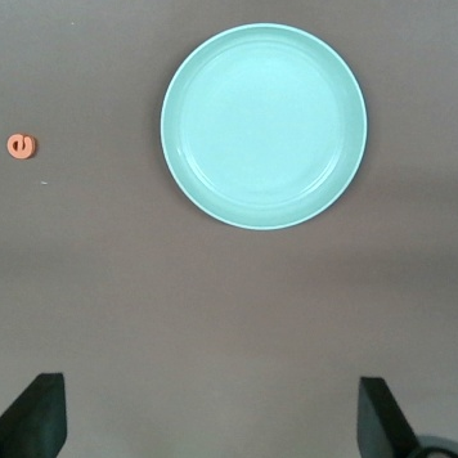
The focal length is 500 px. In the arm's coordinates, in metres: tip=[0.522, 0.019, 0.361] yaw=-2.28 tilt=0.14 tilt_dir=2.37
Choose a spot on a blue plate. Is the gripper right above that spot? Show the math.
Blue plate: at (264, 117)
Spot straight below the gripper: (237, 176)
Gap right in the picture ≈ 0.028 m
Gap up in the picture ≈ 0.058 m
Picture right, in the arm's axes = (cos(yaw), sin(yaw)) = (cos(-2.28), sin(-2.28)) = (-0.651, -0.759)
Picture up, in the arm's axes = (-sin(yaw), cos(yaw)) = (0.759, -0.651)
Move = gap right · picture right + gap up · picture up = 0.028 · (-0.651, -0.759) + 0.058 · (0.759, -0.651) = (0.026, -0.059) m
Goal = tip + move = (0.522, 0.019) + (0.026, -0.059) = (0.548, -0.040) m
Distance to move = √(0.026² + (-0.059)²) = 0.064 m
Lined up (within 0.02 m)? 0.064 ≥ 0.02, so no
